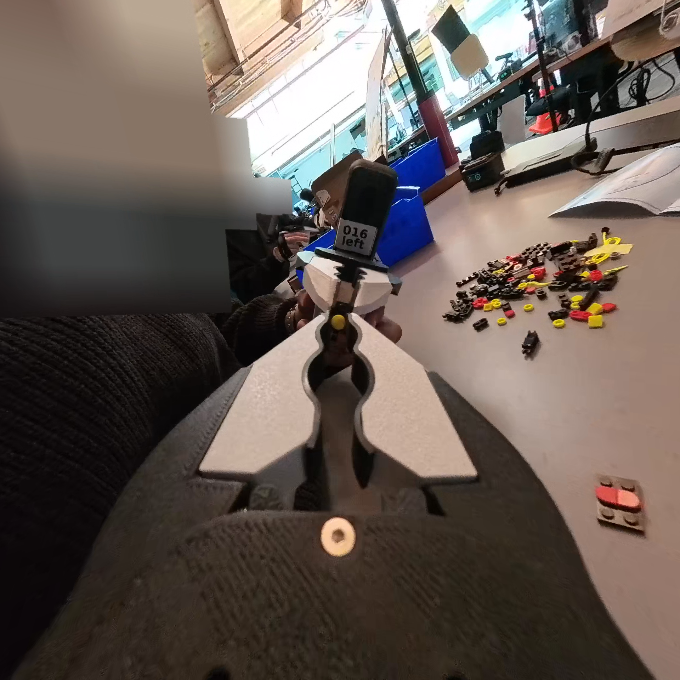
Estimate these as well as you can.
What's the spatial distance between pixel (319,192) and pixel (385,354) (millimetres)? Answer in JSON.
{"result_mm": 663}
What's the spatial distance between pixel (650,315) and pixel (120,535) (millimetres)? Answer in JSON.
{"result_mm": 314}
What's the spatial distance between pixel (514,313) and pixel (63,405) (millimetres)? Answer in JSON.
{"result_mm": 349}
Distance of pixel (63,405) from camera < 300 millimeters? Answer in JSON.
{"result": true}
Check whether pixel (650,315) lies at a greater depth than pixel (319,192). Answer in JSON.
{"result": false}
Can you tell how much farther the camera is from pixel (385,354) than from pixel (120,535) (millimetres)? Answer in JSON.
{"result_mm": 49}
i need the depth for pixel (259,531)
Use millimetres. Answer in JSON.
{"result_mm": 51}
